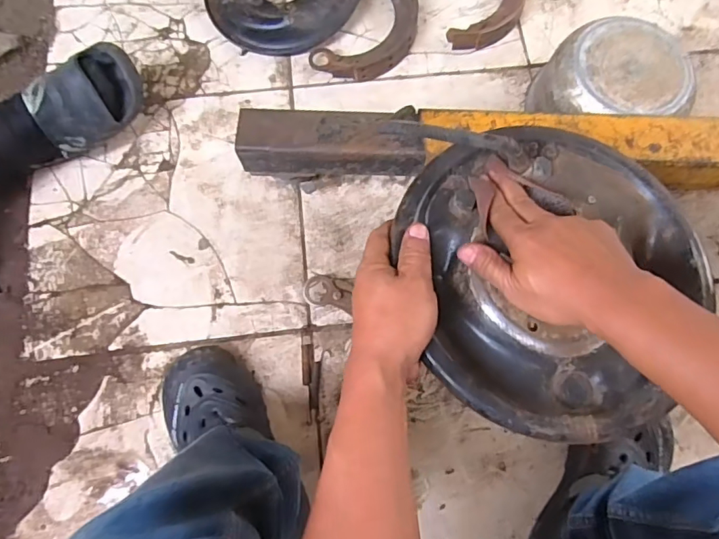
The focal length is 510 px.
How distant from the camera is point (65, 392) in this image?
2.333ft

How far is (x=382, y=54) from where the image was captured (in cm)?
81.1

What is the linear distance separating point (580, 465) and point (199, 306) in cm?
54.6

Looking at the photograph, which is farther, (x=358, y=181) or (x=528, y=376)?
(x=358, y=181)

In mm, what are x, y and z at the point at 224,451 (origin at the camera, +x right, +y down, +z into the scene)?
(-127, 172, 495)

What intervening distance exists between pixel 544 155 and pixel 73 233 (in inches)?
26.38

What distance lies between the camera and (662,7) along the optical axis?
84.4 centimetres

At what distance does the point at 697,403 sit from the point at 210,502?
374mm

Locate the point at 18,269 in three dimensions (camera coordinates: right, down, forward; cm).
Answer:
(-48.9, -0.1, 75.6)

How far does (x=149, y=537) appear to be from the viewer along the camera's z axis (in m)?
0.321

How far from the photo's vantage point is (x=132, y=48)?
0.847 metres

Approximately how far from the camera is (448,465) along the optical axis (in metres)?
0.669

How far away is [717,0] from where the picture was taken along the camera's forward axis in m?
0.855

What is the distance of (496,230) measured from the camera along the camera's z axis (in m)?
0.413

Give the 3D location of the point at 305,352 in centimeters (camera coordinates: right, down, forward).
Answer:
(-7.4, 11.4, 70.9)

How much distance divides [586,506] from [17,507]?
681 mm

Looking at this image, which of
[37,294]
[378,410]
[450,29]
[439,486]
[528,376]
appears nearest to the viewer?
[378,410]

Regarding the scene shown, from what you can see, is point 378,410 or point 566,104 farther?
point 566,104

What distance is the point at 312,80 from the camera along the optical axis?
2.726 ft

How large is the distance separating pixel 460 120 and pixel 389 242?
28.2cm

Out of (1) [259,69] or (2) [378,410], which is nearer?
(2) [378,410]

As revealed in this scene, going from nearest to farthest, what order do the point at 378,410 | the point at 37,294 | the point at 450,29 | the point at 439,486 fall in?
1. the point at 378,410
2. the point at 439,486
3. the point at 37,294
4. the point at 450,29
